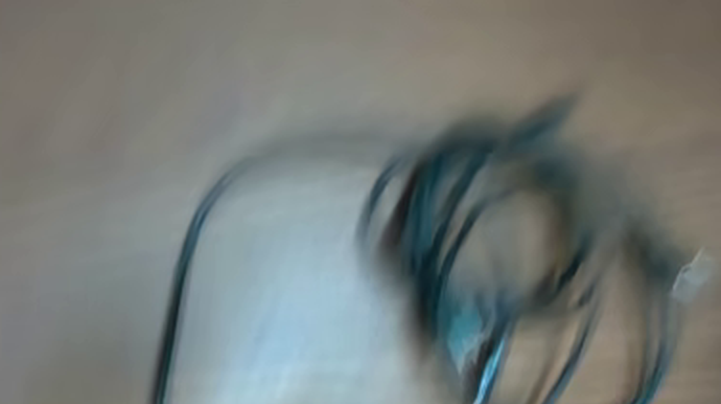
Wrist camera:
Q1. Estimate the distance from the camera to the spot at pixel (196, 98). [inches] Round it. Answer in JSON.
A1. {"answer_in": 13}

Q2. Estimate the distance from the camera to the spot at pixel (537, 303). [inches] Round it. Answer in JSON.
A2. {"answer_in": 13}

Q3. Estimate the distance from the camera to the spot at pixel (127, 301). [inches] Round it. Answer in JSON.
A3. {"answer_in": 11}

